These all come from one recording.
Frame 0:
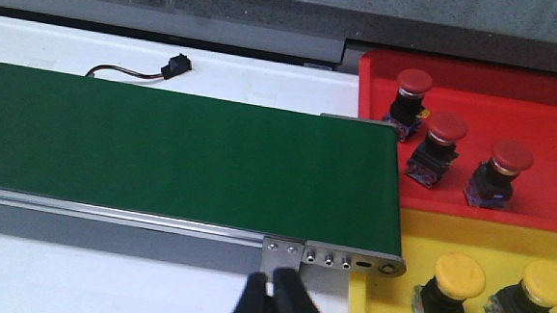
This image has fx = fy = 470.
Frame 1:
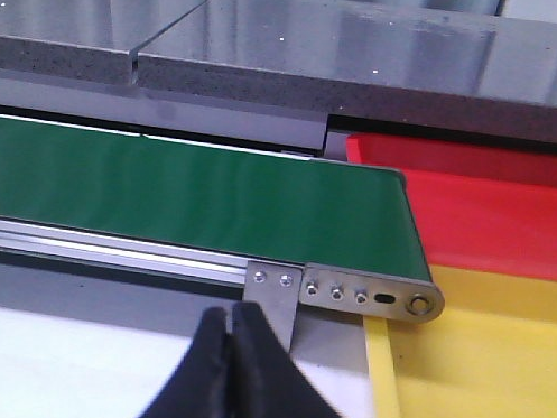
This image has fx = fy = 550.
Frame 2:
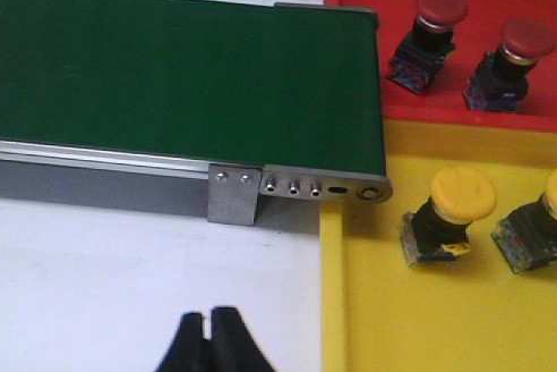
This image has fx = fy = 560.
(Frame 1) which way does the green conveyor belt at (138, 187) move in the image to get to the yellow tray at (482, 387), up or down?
Down

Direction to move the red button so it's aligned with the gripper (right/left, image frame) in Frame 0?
Left

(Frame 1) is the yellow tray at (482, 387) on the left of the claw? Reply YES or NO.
NO

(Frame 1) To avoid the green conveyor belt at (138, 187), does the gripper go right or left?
Right

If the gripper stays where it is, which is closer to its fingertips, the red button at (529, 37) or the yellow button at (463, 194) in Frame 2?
The yellow button

